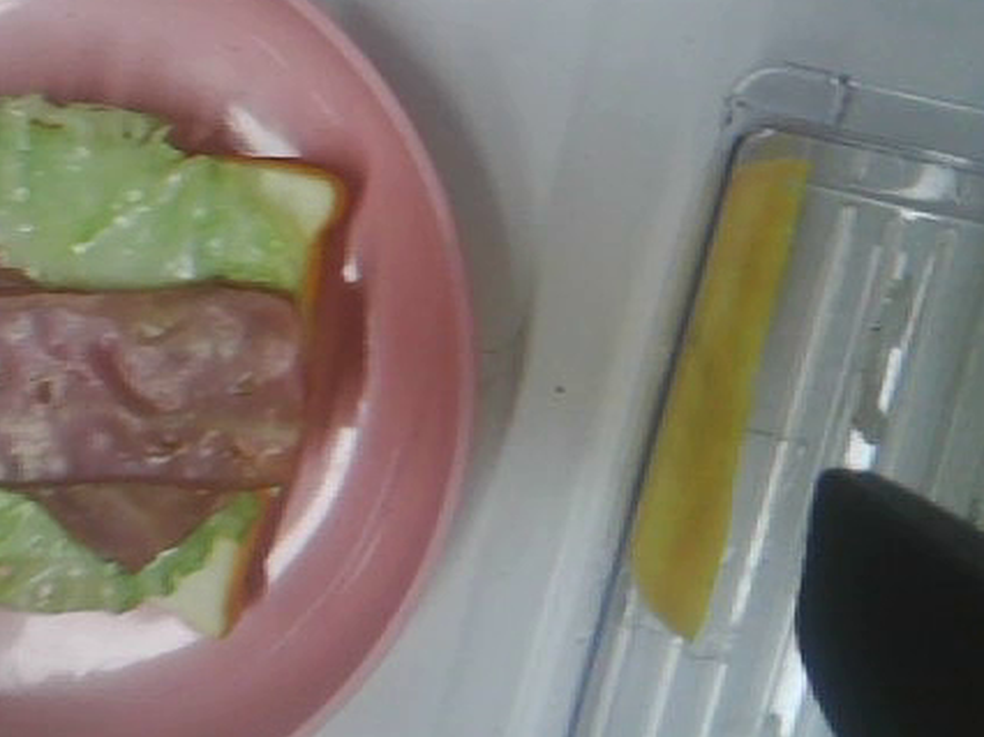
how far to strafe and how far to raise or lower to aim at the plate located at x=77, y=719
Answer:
2.3 in left, 5.0 in down
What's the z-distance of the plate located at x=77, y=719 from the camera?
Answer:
11.0 in
